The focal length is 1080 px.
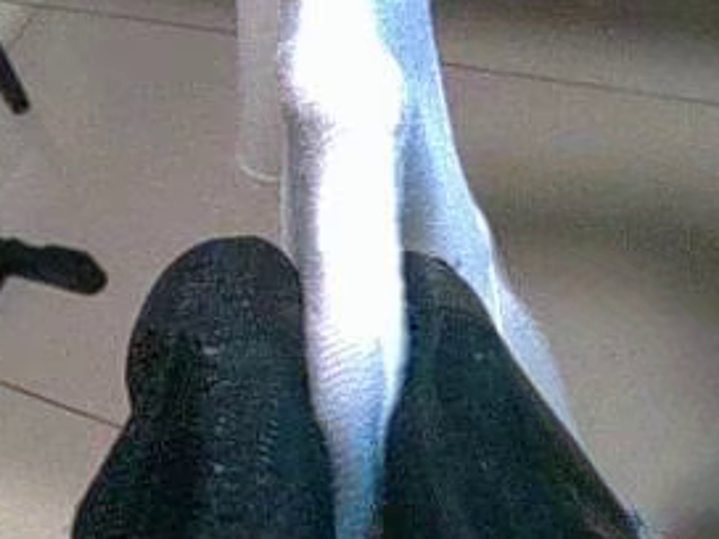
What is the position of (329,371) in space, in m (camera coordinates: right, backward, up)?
(-0.002, -0.071, -0.007)

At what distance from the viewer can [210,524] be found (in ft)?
0.203

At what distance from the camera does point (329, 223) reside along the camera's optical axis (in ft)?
0.244

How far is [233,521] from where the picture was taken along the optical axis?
0.204 ft

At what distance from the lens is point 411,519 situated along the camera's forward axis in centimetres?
6.4

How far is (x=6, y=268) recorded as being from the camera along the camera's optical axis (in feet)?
3.830

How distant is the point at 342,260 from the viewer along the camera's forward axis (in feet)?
0.239

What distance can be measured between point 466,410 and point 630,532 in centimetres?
1.2

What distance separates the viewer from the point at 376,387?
0.071 metres

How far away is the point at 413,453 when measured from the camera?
2.63 inches

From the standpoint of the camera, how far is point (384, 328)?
72mm

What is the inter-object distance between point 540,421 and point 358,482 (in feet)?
0.042

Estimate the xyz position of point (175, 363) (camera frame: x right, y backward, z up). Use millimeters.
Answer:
(-13, -73, -6)

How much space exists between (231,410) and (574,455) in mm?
23

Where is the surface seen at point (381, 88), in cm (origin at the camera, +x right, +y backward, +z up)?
(0.2, -8.1, 1.4)
